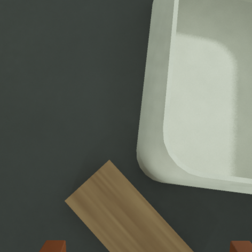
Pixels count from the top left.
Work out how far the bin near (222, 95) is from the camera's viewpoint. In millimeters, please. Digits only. 227
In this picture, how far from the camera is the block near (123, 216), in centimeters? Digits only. 16.8
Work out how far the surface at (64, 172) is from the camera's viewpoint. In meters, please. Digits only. 0.199
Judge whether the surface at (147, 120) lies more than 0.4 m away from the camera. no
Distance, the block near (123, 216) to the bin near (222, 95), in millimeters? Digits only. 124
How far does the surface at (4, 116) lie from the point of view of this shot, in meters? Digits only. 0.202
